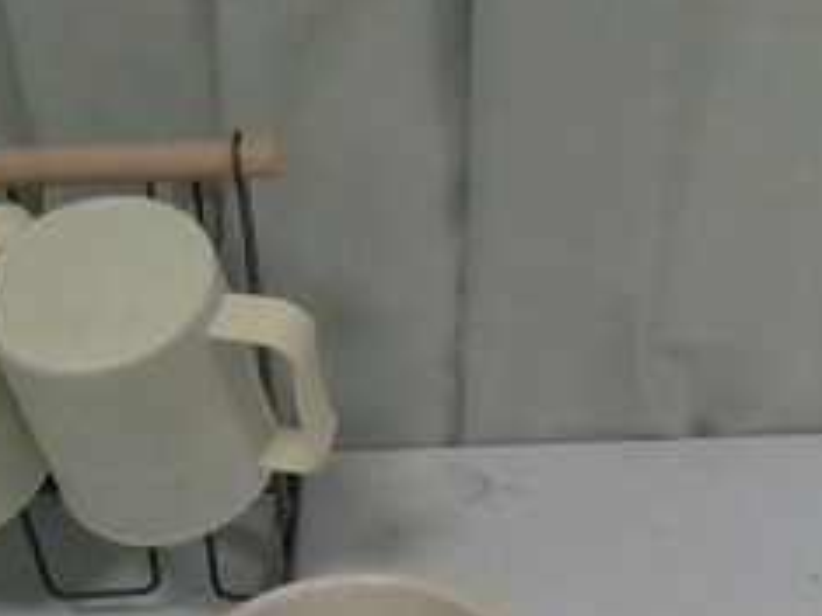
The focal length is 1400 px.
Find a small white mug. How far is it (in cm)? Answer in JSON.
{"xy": [117, 327], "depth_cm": 41.8}
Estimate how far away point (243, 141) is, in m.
0.478
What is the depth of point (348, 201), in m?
0.557
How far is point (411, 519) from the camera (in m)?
0.595
